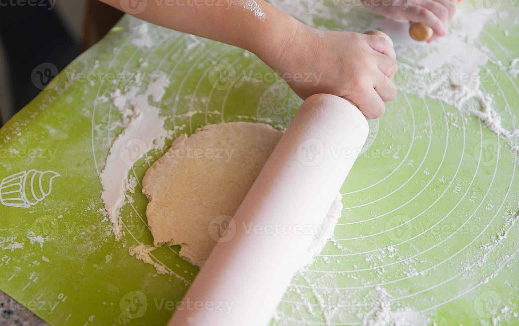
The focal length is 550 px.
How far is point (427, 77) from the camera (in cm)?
52.5
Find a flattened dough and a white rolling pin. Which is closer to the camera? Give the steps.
Flattened dough: pixel (211, 184), depth ≈ 43.1 cm
White rolling pin: pixel (279, 205), depth ≈ 37.7 cm
Depths: 37.7 < 43.1
Closer: white rolling pin
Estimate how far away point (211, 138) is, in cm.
46.0
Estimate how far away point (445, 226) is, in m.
0.437
